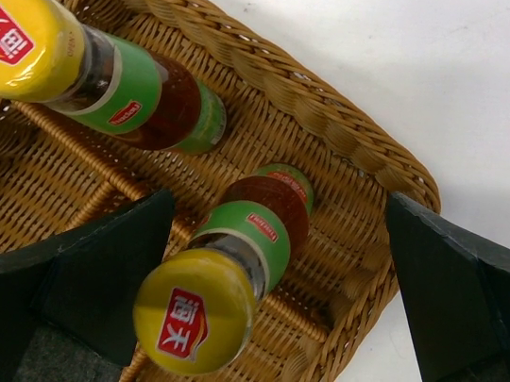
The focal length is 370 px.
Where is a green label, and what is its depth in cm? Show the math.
Location: (246, 221)
Edges: (214, 209), (287, 264)
Size in the image = √((287 − 214)² + (264 − 209)²) = 91 px
Physical size ≈ 3.7 cm
Depth = focal length × physical size ÷ size in the image = 370 × 3.7 ÷ 91 = 15.0 cm
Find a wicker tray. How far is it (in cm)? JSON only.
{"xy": [53, 174], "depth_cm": 28.8}
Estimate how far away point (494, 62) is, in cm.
30.3
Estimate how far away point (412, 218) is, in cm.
11.6
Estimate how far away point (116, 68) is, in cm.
13.4
